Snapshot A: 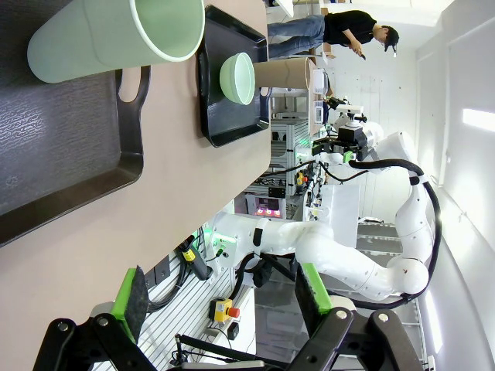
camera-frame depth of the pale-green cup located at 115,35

14.2 cm

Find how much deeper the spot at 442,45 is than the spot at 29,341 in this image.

255.2 cm

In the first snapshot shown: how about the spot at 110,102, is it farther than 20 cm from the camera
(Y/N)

Y

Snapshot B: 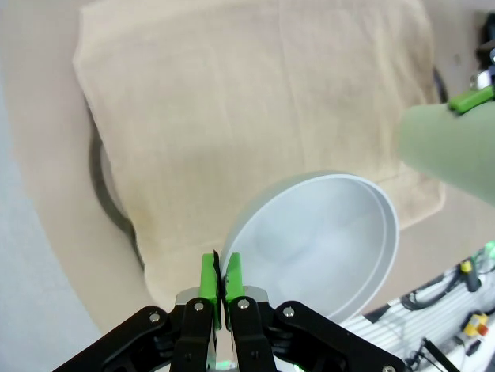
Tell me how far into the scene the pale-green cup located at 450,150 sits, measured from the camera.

17.0 cm

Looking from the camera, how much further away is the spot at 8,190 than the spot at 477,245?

57.8 cm

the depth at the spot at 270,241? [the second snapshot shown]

17.0 cm

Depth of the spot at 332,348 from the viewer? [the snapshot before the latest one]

8.1 cm

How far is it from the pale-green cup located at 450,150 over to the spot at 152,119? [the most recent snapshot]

26.8 cm

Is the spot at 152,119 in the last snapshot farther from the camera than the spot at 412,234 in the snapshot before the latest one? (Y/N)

N

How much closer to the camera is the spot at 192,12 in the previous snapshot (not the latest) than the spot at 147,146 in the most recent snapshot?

8.7 cm

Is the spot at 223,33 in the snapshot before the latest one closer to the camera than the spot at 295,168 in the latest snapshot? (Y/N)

N

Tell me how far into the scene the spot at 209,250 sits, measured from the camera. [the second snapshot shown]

31.0 cm

